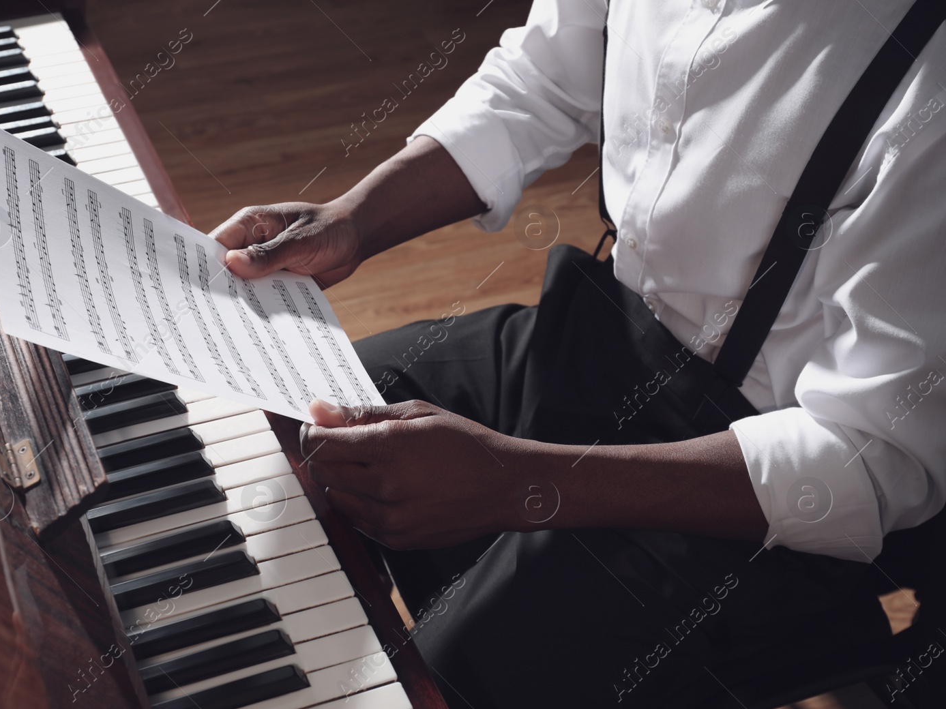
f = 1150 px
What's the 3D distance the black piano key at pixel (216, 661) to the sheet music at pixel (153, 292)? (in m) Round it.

It's about 0.22 m.

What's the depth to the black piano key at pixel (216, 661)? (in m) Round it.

I'd say 0.66 m.

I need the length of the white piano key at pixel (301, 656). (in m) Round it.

It comes to about 0.14 m.

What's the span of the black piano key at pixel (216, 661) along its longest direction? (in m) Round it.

Maybe 0.09 m.

